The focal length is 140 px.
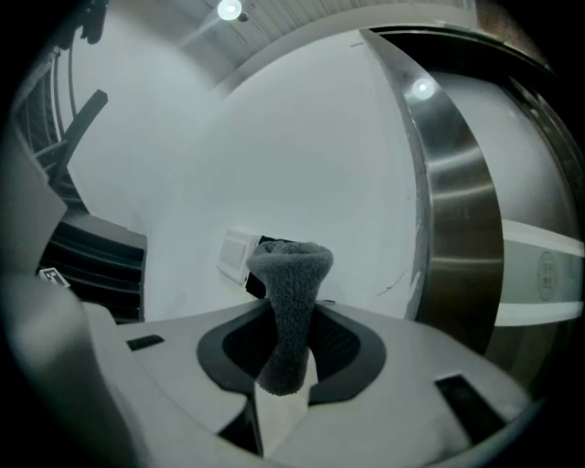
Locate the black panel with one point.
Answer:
(257, 282)

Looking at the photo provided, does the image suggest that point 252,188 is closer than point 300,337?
No

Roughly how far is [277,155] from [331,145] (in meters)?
0.10

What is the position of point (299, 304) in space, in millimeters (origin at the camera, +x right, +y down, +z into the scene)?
(4, 48, 79)

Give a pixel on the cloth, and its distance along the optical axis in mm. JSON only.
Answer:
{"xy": [290, 293], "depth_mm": 78}

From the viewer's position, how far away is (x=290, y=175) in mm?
202

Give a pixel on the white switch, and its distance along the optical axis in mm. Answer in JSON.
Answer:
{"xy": [236, 255], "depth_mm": 209}

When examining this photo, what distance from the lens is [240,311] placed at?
7.4 cm

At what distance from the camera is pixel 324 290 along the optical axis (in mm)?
130

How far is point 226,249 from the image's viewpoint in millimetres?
227

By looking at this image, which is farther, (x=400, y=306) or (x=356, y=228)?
(x=356, y=228)

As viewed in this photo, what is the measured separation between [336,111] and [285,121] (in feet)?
0.41

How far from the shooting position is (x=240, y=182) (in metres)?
0.27

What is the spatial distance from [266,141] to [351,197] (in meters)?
0.24

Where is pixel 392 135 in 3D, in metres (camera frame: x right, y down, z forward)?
(0.127, -0.118, 0.133)

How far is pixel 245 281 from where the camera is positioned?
0.19 m

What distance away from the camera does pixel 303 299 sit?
79 mm

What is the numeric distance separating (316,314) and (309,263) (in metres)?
0.04

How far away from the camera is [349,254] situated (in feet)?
0.42
